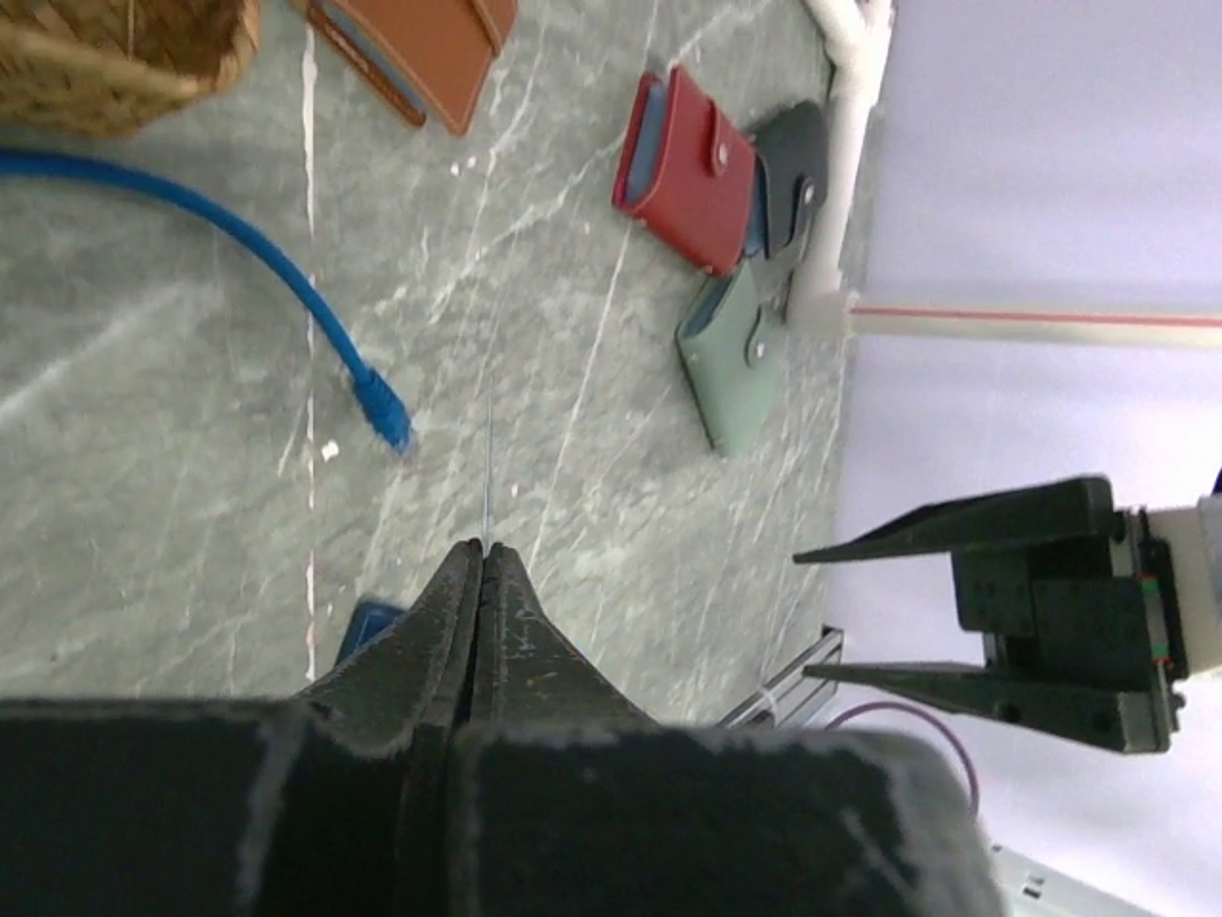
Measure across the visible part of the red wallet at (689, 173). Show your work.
True size: about 7.7 cm
Edge pixels: (671, 246), (708, 98)
Size in pixels = sqrt((708 - 671)^2 + (246 - 98)^2) = 153 px
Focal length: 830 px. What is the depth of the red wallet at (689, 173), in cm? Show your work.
Depth = focal length * true size / size in pixels = 830 * 7.7 / 153 = 41.8 cm
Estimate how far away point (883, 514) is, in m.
0.795
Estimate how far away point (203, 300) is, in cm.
25.3
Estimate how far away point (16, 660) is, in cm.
22.7
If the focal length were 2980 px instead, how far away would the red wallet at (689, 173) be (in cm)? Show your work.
Depth = focal length * true size / size in pixels = 2980 * 7.7 / 153 = 150.0 cm
